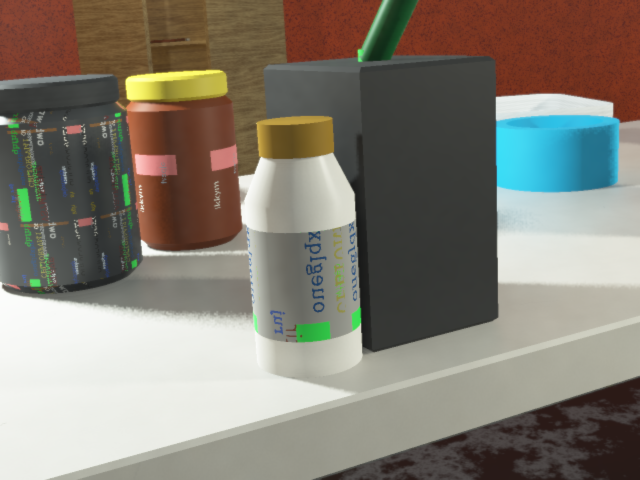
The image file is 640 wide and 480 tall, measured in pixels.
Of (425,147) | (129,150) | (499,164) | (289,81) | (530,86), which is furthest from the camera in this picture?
(530,86)

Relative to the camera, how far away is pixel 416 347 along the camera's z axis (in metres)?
0.380

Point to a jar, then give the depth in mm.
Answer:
(184, 159), 552 mm

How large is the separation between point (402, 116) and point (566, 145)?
1.149 ft

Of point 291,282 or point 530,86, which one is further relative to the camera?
point 530,86

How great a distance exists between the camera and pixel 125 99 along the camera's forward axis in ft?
7.834

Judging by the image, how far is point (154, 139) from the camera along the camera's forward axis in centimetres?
55.0

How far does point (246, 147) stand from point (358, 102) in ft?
7.343

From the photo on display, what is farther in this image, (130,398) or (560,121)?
(560,121)

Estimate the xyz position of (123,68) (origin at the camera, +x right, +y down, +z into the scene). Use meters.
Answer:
(-0.521, -0.455, 2.365)

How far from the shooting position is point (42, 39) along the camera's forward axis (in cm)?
331.7

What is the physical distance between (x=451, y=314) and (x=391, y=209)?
0.194 feet

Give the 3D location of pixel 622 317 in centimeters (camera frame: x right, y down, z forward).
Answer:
(13.6, 3.5, 40.2)

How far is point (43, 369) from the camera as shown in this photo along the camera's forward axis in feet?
1.248

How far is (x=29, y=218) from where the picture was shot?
477mm

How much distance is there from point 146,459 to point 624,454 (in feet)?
5.150

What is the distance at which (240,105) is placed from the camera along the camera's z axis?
2532 mm

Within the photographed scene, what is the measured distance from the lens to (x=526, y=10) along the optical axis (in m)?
3.854
